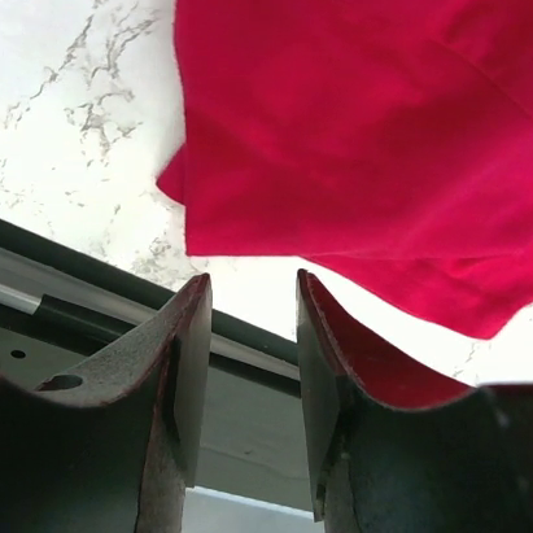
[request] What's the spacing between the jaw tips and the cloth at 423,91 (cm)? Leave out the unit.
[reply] 8.1
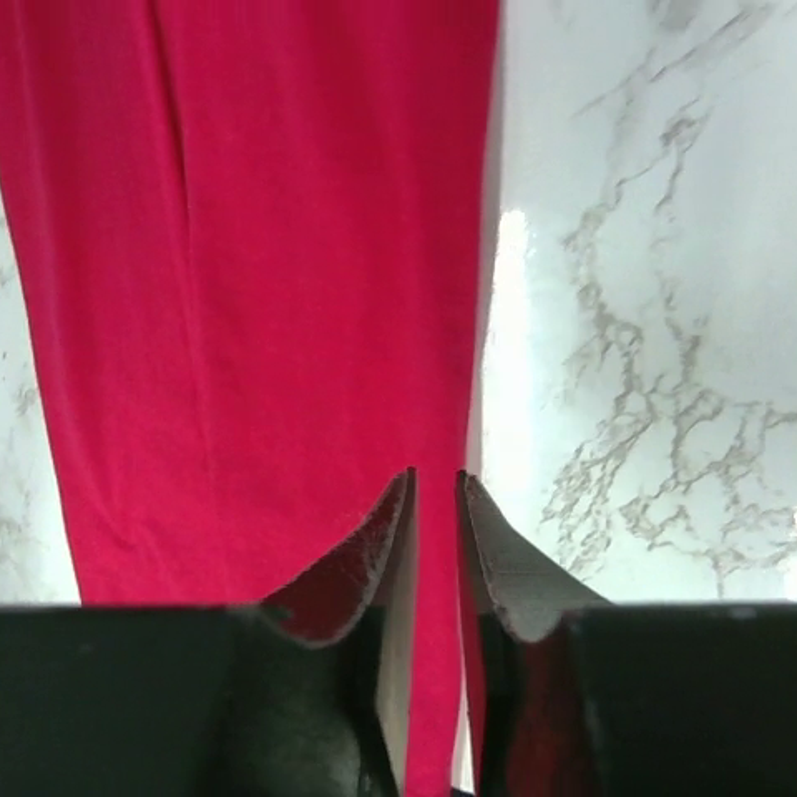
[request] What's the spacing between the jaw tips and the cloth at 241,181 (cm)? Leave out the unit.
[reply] 14.1
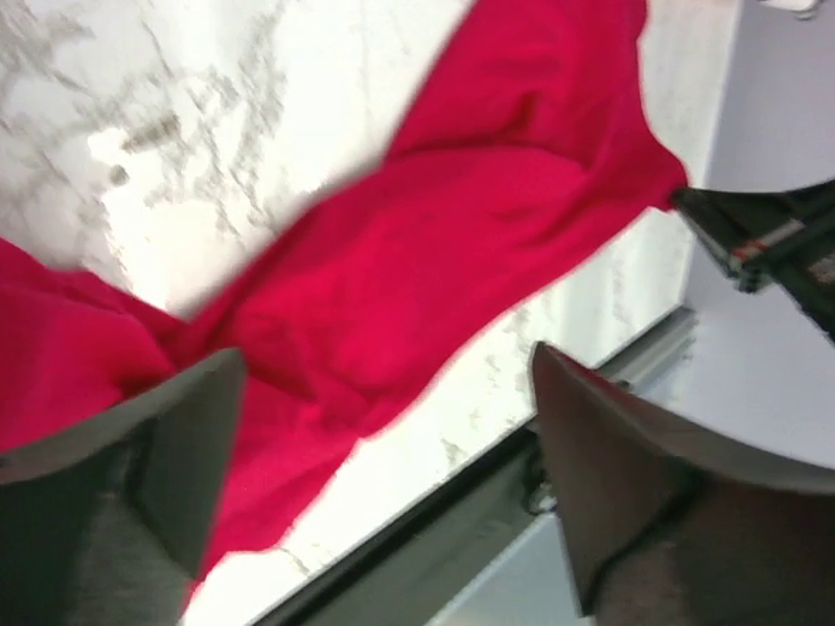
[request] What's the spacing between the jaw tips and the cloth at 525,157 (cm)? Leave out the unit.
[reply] 23.6
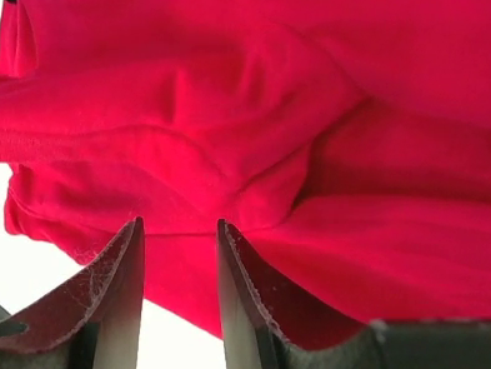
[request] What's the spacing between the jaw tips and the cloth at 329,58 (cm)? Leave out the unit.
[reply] 6.8
